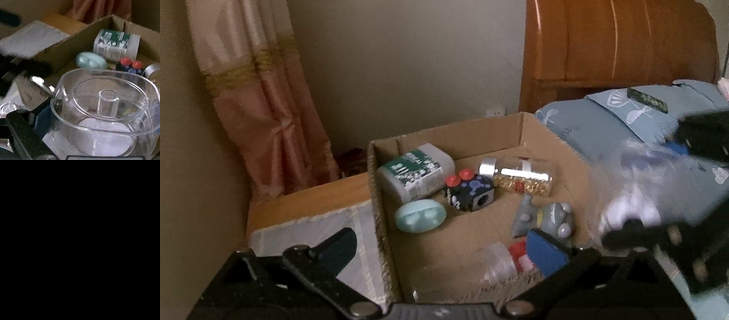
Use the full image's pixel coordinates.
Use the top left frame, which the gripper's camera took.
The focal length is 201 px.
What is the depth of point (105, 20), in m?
0.41
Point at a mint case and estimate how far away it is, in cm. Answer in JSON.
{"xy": [91, 60], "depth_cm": 35.0}
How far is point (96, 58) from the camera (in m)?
0.35
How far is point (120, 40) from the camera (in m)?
0.38
